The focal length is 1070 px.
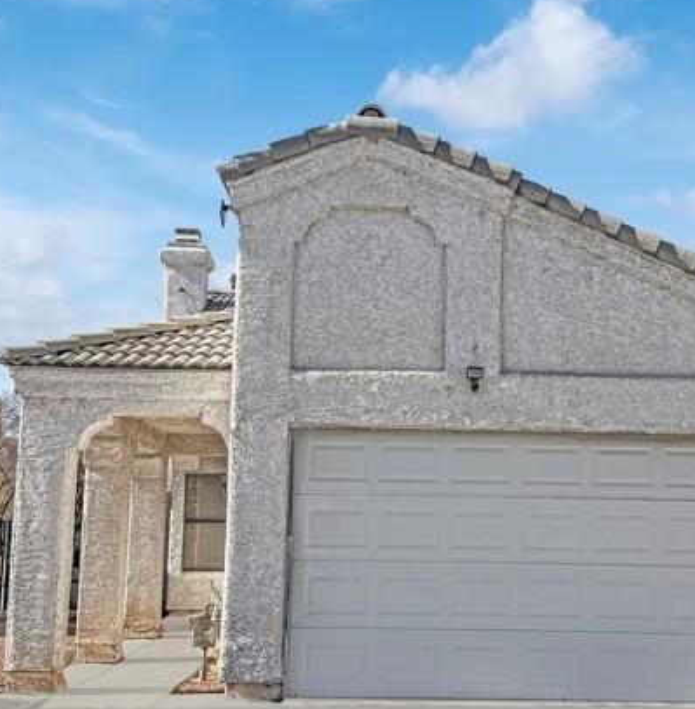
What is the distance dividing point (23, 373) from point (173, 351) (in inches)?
54.3

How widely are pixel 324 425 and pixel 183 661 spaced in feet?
13.7

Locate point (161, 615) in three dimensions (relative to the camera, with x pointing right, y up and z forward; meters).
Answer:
(-2.70, -3.80, 15.61)

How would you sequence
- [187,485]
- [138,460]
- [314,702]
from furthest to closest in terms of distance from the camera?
[187,485]
[138,460]
[314,702]

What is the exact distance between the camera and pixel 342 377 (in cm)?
961

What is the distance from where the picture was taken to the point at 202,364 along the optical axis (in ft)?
32.8

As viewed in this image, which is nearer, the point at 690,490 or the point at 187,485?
the point at 690,490

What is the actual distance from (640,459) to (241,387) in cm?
368

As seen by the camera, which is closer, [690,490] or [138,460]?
[690,490]

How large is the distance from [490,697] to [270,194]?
16.1 ft

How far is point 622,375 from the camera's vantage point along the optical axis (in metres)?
9.62

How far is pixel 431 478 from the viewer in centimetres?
965

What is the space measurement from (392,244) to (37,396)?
355 cm

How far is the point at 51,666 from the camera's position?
9.73 meters

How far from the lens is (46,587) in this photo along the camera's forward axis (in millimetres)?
9694

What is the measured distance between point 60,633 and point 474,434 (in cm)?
419

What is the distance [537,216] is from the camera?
384 inches

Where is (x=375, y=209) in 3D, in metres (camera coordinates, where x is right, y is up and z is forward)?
(0.26, 1.33, 9.84)

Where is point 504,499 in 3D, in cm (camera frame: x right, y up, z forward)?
(142, -131, 959)

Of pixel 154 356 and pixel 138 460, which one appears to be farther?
pixel 138 460

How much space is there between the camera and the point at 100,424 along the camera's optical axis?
996 cm

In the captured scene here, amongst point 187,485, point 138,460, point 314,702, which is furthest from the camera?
point 187,485

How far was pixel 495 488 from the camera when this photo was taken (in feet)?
31.5
